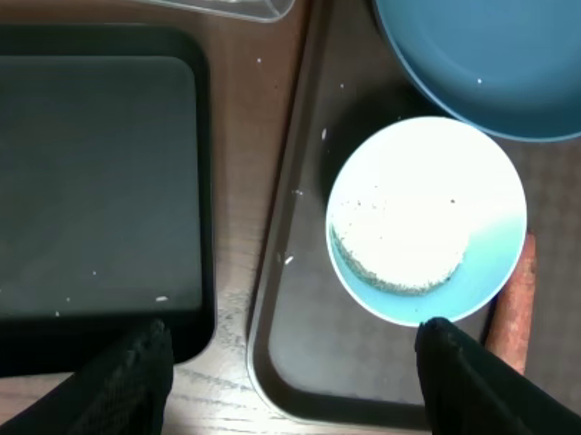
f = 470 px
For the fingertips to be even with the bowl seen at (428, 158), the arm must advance 19.9 cm.
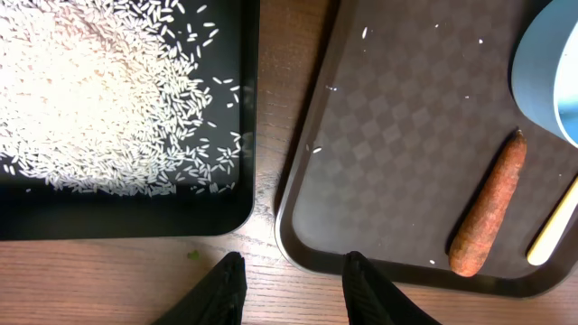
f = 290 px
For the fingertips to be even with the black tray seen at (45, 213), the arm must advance 8.7 cm.
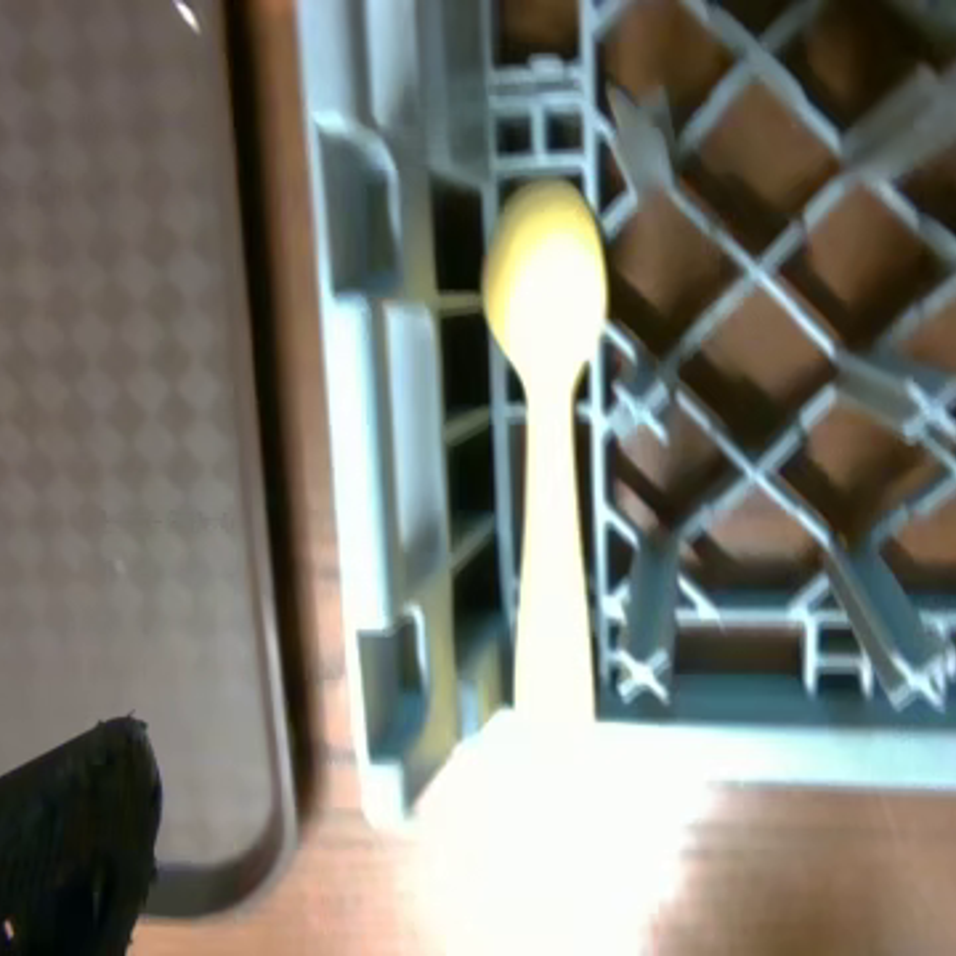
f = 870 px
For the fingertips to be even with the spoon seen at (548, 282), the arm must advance 15.6 cm.
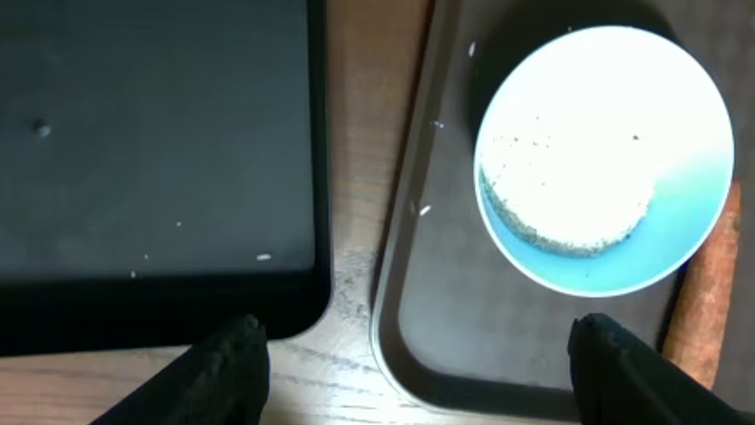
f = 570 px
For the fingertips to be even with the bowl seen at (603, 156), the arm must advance 18.4 cm.
